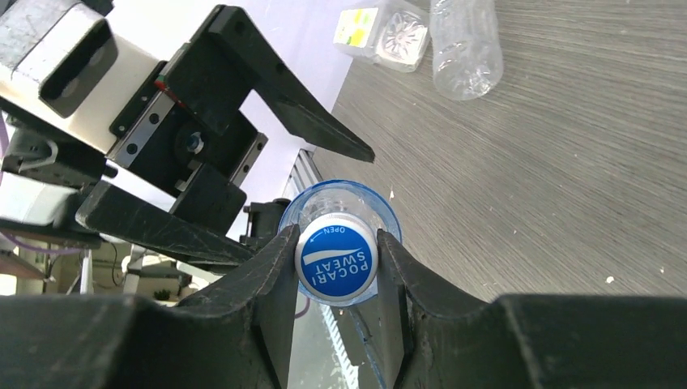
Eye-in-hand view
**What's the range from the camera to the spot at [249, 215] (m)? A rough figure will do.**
It's 0.53 m away.

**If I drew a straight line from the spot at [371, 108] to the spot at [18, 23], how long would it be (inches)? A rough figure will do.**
19 in or so.

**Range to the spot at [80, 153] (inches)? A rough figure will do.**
Its depth is about 10 in.

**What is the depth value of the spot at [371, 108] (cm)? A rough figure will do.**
Its depth is about 58 cm.

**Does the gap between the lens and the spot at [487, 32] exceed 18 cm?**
yes

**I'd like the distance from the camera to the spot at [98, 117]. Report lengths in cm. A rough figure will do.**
Its depth is about 17 cm.

